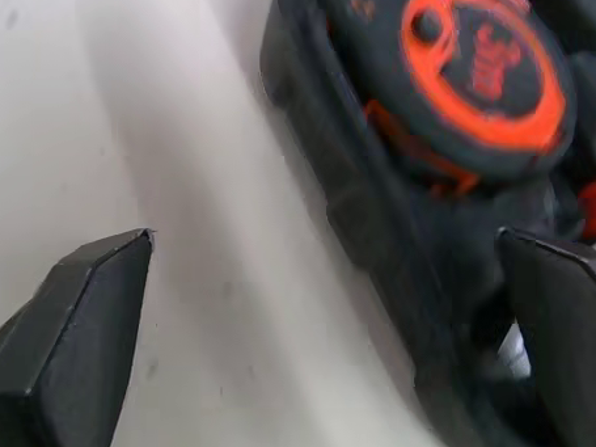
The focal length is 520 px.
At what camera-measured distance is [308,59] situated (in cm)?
10.7

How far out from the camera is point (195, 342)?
0.108 m

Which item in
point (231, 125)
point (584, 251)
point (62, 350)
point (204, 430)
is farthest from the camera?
point (231, 125)

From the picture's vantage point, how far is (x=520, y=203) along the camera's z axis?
11.8cm

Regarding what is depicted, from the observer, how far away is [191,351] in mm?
107

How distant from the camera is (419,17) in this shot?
115mm

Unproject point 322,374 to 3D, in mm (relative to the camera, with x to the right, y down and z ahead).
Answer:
(5, 33, 115)

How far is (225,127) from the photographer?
125 mm

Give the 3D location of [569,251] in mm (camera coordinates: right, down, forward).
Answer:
(43, 4, 82)

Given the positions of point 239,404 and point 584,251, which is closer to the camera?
point 584,251

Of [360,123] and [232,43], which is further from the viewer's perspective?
[232,43]

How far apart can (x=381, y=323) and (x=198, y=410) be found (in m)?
0.046

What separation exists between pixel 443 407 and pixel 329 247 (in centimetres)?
4.2

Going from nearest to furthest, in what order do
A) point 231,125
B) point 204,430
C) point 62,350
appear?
1. point 62,350
2. point 204,430
3. point 231,125

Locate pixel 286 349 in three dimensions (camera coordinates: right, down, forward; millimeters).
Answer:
(-3, 28, 114)

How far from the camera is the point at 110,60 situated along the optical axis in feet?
0.401

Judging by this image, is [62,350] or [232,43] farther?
[232,43]

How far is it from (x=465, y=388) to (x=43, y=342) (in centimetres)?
7.5

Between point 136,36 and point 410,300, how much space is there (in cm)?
9.0

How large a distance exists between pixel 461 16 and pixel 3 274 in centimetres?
11.4

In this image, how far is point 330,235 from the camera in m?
0.124

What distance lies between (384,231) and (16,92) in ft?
0.284

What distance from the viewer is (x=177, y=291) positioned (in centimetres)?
11.0
